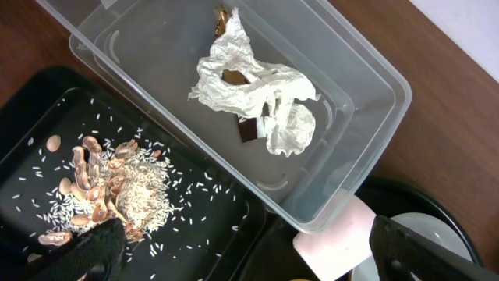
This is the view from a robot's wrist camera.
Does the black tray located at column 49, row 110 lie on the left-hand or right-hand side of the gripper?
Left.
